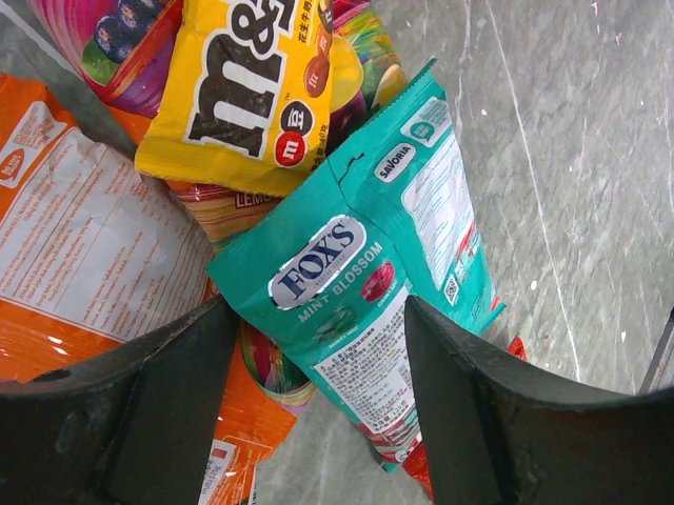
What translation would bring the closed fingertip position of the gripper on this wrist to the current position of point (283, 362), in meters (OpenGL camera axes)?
(-0.022, -0.023, -0.011)

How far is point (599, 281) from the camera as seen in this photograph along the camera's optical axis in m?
0.35

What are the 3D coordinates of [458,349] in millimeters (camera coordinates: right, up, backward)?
(28, -21, -93)

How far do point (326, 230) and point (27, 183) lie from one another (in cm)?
9.0

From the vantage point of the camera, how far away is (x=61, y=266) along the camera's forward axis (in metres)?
0.12

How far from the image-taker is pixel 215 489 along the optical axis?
0.449 feet

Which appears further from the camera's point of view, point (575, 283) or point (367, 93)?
point (575, 283)

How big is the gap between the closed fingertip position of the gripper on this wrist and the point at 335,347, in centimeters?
1.4

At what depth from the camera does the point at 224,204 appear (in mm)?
146

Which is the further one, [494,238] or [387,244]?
[494,238]

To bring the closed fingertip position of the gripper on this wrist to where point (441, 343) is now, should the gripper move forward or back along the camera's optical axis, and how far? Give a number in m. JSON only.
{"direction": "back", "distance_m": 0.052}

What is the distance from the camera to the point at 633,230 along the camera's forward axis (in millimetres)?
382

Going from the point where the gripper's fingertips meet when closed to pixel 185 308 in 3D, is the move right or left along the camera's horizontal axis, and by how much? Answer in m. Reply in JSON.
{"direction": "left", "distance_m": 0.052}

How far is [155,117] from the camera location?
0.380ft

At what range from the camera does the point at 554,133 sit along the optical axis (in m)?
0.30

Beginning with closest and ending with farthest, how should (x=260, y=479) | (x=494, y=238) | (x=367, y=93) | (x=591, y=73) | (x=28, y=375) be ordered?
1. (x=28, y=375)
2. (x=367, y=93)
3. (x=260, y=479)
4. (x=494, y=238)
5. (x=591, y=73)

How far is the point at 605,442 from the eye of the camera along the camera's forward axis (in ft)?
0.15

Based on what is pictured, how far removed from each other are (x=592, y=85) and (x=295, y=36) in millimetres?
303

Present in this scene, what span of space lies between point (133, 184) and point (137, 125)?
20mm

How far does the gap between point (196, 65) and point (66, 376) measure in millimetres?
85

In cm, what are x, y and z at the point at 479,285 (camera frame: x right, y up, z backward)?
(7.6, -1.6, -21.9)

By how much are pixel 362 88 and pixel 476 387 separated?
0.13m

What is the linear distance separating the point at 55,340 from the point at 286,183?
0.282 ft

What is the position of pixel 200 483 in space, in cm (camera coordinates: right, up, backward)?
(-3.7, -6.3, -11.3)

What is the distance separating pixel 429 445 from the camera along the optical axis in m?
0.11

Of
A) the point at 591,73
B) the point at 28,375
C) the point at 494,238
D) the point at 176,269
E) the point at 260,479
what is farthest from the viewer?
the point at 591,73
